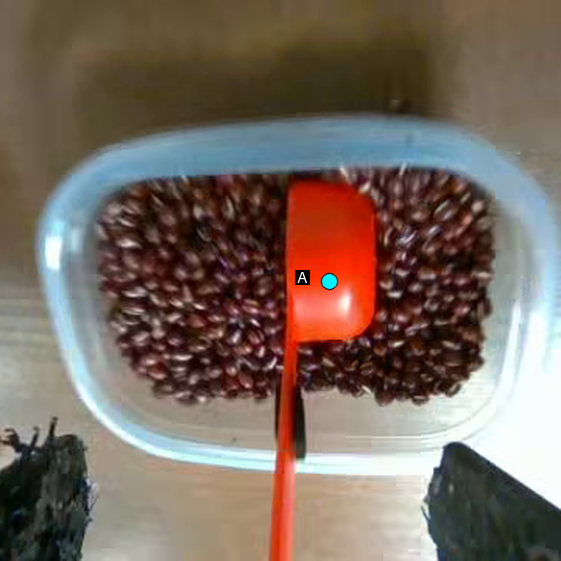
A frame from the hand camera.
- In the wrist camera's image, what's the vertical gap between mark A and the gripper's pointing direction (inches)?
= 0.1 up
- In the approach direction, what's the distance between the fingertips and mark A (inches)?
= 3.0
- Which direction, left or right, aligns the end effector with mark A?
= right
